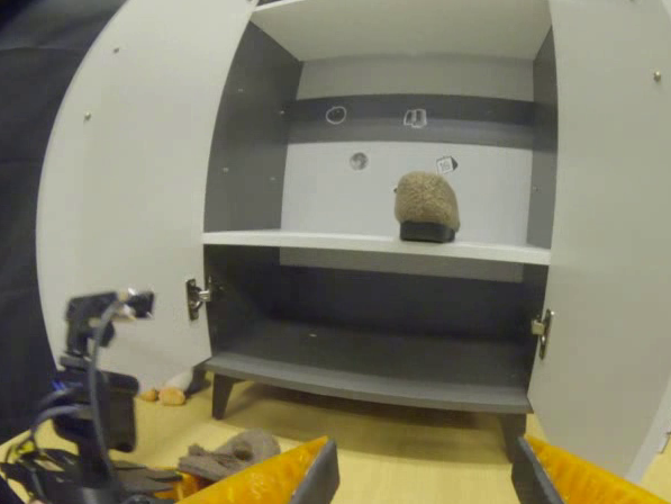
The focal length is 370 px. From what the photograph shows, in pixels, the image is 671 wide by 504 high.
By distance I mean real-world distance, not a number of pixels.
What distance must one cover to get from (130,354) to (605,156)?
0.507 meters

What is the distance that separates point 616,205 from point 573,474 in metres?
0.198

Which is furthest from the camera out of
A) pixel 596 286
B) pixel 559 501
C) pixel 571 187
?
pixel 571 187

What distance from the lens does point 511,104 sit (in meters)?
0.591

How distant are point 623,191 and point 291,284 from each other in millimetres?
622

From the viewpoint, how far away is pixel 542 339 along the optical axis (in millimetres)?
319

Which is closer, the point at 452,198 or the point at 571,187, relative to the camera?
the point at 571,187

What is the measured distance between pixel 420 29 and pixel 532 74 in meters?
0.246

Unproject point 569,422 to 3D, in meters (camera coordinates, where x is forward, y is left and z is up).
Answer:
(0.204, -0.175, -0.148)

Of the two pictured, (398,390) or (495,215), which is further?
(495,215)

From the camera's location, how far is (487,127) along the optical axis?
0.614m

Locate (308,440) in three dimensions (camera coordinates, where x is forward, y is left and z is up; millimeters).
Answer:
(448, 53, -296)

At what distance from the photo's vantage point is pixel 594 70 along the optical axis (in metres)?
0.213

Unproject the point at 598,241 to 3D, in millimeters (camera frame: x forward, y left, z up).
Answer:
(212, -188, 16)

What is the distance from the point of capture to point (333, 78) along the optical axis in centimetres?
71.8

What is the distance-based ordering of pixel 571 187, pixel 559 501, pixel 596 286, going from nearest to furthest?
pixel 559 501 → pixel 596 286 → pixel 571 187

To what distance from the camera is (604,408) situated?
157 mm

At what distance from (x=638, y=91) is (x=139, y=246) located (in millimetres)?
483

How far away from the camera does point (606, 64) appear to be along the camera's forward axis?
0.613ft

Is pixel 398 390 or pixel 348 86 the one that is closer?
pixel 398 390

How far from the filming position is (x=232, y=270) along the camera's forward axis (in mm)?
566

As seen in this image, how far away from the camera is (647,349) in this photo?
0.413 ft

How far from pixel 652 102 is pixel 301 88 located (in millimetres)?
738
